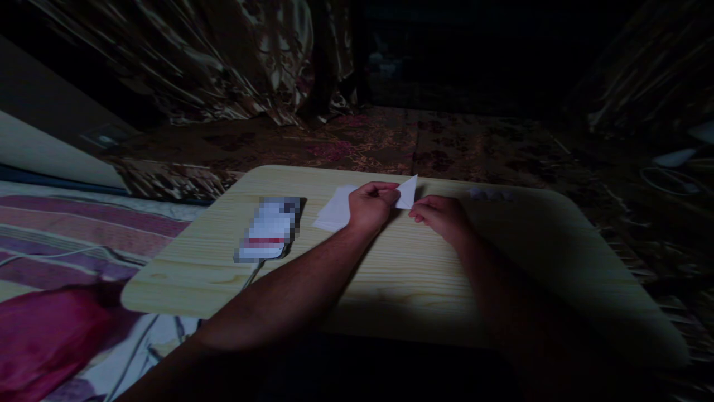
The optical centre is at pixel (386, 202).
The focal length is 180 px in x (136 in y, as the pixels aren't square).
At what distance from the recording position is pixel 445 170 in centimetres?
76.9

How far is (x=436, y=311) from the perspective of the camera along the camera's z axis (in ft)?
0.820

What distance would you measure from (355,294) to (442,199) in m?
0.236

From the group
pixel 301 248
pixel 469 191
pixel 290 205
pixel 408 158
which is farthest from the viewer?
pixel 408 158

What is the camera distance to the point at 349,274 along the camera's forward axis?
0.263m

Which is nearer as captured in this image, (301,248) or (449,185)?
(301,248)

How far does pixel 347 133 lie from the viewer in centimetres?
94.5

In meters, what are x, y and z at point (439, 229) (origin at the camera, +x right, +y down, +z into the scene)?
(0.082, 0.055, 0.275)

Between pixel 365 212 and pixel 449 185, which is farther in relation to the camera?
pixel 449 185

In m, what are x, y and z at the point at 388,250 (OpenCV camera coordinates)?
(0.003, 0.112, 0.311)

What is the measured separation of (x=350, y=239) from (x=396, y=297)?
132 mm

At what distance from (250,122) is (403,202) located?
3.688 feet

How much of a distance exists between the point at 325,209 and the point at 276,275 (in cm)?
18.5

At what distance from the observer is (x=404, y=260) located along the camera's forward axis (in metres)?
0.300

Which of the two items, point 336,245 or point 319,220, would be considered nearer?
point 336,245

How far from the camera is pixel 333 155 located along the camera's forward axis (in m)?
0.785

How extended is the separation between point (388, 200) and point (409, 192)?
5.4 centimetres

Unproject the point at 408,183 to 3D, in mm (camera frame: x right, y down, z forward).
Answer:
(39, -44, 316)

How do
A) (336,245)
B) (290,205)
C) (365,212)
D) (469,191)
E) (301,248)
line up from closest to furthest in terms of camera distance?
(336,245)
(365,212)
(301,248)
(290,205)
(469,191)

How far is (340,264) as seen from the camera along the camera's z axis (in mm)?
242

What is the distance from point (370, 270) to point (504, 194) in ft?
1.232

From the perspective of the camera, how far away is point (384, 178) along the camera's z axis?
449mm

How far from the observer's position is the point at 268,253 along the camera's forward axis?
287mm
